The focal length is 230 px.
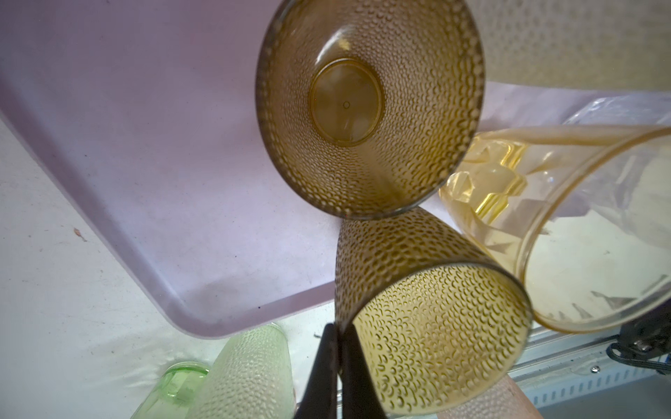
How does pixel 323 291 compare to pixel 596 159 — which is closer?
pixel 596 159

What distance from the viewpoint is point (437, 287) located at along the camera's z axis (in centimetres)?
13.2

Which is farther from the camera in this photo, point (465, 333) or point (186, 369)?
point (186, 369)

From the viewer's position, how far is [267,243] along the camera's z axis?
0.17 metres

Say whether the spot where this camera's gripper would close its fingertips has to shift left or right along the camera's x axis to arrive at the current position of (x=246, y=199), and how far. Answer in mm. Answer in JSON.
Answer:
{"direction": "left", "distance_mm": 61}

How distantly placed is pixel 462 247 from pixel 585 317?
2.87 inches

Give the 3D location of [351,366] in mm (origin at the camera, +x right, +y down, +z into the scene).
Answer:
(4, 45, 70)

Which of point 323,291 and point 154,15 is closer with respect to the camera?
point 154,15

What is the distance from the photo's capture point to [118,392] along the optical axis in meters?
0.23

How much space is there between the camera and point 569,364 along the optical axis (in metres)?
0.27

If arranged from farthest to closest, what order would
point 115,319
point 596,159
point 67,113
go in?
1. point 115,319
2. point 67,113
3. point 596,159

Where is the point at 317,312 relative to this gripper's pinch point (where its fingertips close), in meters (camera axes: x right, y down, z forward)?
(-0.017, 0.038, 0.115)

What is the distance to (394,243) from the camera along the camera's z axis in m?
0.09

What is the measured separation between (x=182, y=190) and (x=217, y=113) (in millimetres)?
54

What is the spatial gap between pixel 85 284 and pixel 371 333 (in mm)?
216

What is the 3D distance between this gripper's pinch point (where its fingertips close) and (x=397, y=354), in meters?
0.05

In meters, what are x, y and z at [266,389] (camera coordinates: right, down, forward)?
(-0.047, 0.113, 0.154)

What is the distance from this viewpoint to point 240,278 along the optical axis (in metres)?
0.18

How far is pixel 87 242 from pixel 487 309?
25.4cm

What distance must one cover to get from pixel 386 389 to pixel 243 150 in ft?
0.48

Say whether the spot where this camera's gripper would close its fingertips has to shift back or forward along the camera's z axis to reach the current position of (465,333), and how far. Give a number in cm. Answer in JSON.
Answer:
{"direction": "forward", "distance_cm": 1.9}

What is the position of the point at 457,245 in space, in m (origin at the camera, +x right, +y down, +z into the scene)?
(0.045, 0.014, 0.088)

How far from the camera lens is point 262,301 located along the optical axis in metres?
0.20

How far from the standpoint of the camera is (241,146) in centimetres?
14.8

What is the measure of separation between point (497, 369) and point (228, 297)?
0.18m

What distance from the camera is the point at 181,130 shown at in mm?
142

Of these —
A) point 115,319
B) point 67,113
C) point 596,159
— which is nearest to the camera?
point 596,159
